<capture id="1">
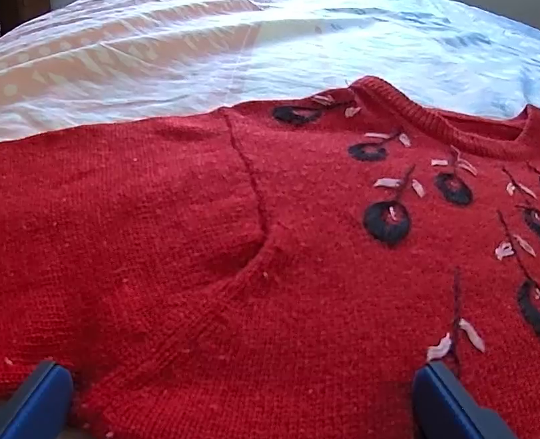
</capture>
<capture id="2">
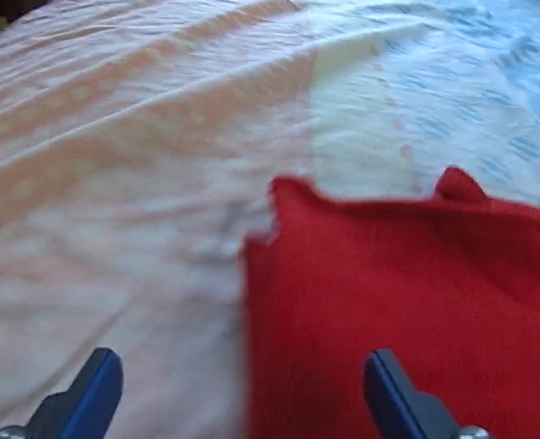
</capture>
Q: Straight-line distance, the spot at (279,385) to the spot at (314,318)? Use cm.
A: 3.0
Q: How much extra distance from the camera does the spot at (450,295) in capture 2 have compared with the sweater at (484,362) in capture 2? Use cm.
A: 2.4
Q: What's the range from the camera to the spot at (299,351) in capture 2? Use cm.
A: 14.2
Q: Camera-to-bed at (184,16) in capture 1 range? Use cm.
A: 41.6
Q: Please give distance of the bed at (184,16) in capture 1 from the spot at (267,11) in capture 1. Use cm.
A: 12.5
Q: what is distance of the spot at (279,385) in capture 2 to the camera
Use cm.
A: 13.4
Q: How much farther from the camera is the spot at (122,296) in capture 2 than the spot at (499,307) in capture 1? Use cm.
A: 2.5
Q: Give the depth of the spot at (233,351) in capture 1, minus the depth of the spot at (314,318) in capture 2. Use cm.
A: -3.9
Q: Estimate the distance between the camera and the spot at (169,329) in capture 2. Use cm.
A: 15.4
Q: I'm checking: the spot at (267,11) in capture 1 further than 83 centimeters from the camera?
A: no
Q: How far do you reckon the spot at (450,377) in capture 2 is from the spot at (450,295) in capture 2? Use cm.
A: 4.1
